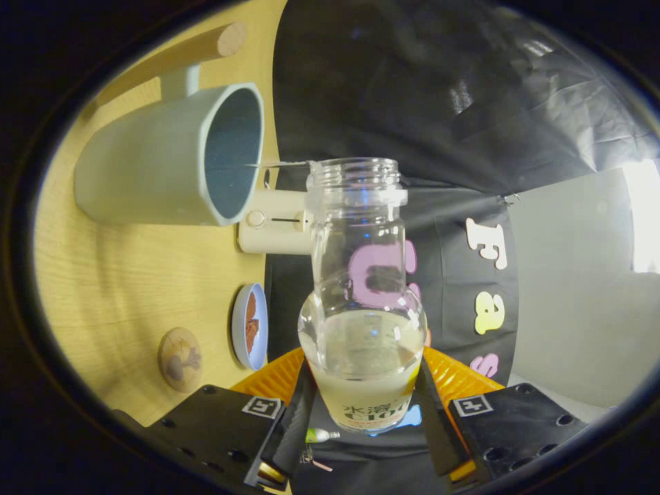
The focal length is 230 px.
Which has the larger distance to the camera, the spot at pixel [214, 163] or the spot at pixel [266, 205]?
Answer: The spot at pixel [266, 205], I'd say.
Judging by depth only, is the spot at pixel [430, 295] nearer to the viewer than the spot at pixel [273, 225]? (Y/N)
Answer: N
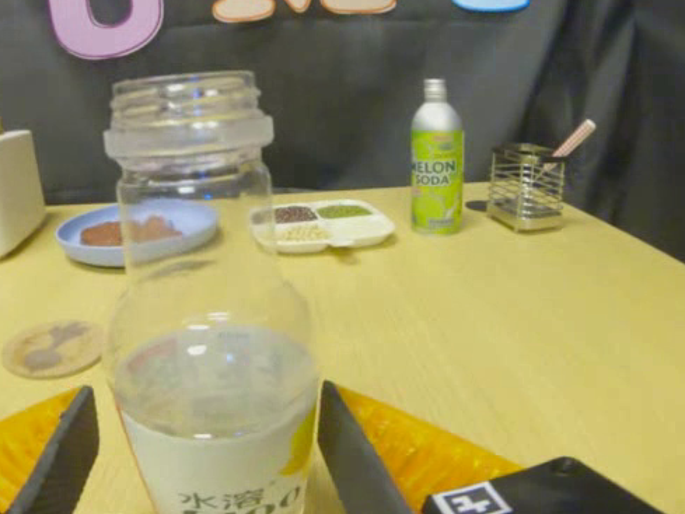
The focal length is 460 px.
Which has the larger distance to the camera, the spot at pixel [530, 310] or the spot at pixel [65, 42]?
Answer: The spot at pixel [65, 42], I'd say.
Judging by depth only, is the spot at pixel [589, 364] nearer to the viewer than the spot at pixel [499, 311]? (Y/N)
Answer: Y
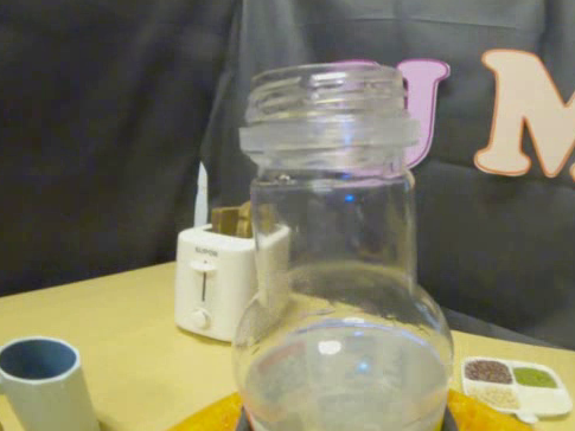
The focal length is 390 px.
Which has the larger distance to the camera, the spot at pixel [110, 225] or the spot at pixel [46, 372]?
Answer: The spot at pixel [110, 225], I'd say.
Judging by depth only, is the spot at pixel [441, 118] nearer to the viewer than the spot at pixel [219, 44]? (Y/N)
Answer: Y
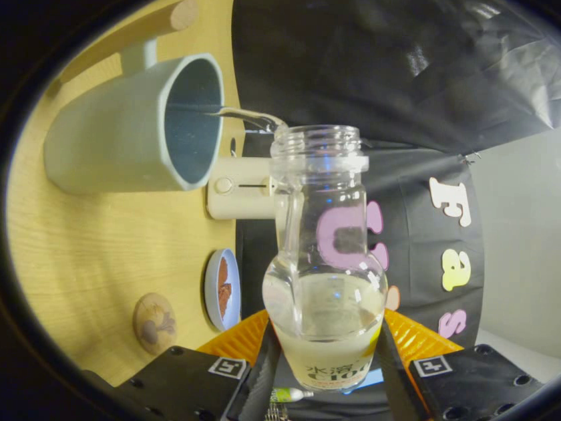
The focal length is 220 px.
Which has the larger distance to the camera, the spot at pixel [443, 100] or the spot at pixel [296, 170]?
Answer: The spot at pixel [443, 100], I'd say.
Judging by depth only, is the spot at pixel [455, 318] nearer to the viewer than the spot at pixel [441, 73]? (Y/N)
Answer: N
